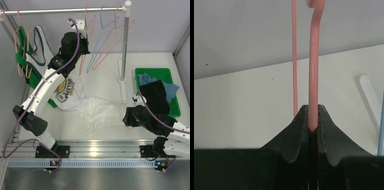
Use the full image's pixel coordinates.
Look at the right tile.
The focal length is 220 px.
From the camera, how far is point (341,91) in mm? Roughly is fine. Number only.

588

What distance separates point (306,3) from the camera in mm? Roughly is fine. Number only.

469

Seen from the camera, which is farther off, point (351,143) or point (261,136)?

point (261,136)

